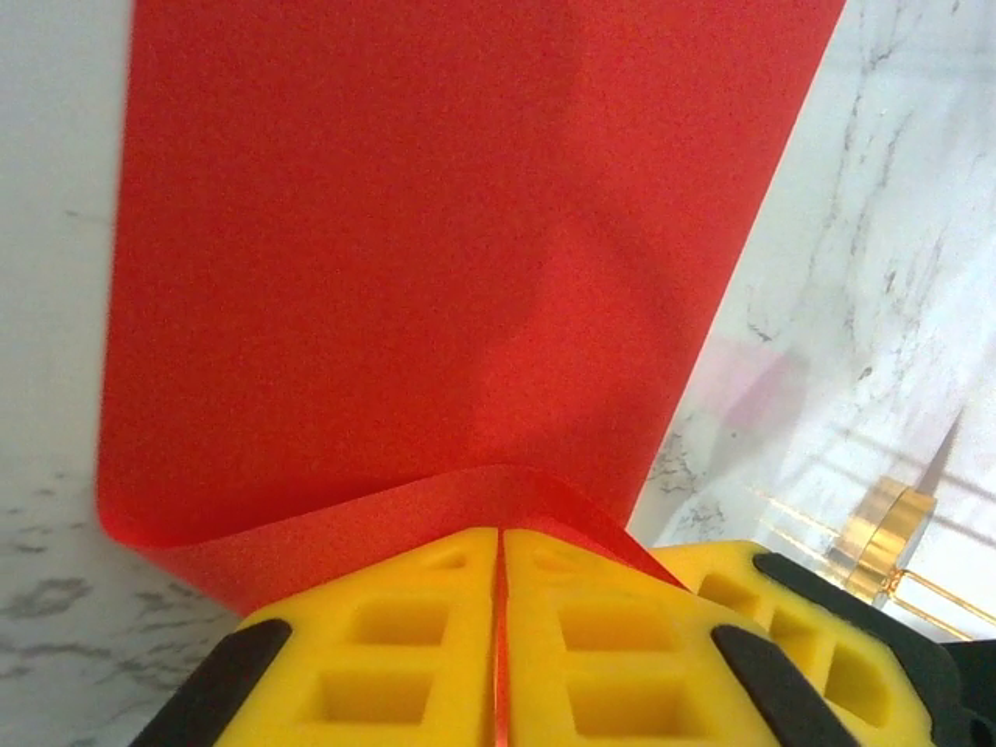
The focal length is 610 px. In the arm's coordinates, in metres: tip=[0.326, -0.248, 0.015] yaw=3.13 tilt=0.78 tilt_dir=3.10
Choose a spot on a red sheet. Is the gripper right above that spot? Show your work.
Red sheet: at (430, 237)
Going straight down, the gripper lands at: (483, 545)
Error right in the picture ≈ -0.007 m
Error up in the picture ≈ 0.052 m
Picture right, in the arm's axes = (cos(yaw), sin(yaw)) = (cos(3.13), sin(3.13)) = (-1.000, 0.012)
Picture up, in the arm's axes = (-sin(yaw), cos(yaw)) = (-0.012, -1.000)
Move = error right * picture right + error up * picture up = -0.007 * (-1.000, 0.012) + 0.052 * (-0.012, -1.000) = (0.006, -0.052) m
Goal = tip + move = (0.326, -0.248) + (0.006, -0.052) = (0.332, -0.300) m
Distance to move = sqrt(0.006^2 + (-0.052)^2) = 0.052 m
Lined up (within 0.02 m)? 0.052 >= 0.02, so no
